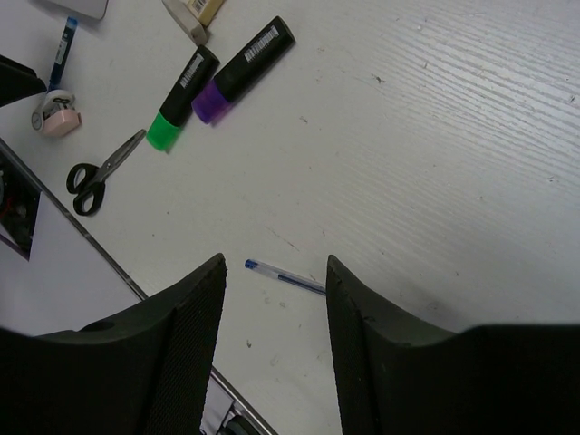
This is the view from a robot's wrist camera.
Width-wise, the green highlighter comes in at 2.3 centimetres.
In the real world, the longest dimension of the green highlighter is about 10.6 centimetres.
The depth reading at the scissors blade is 39.9 centimetres.
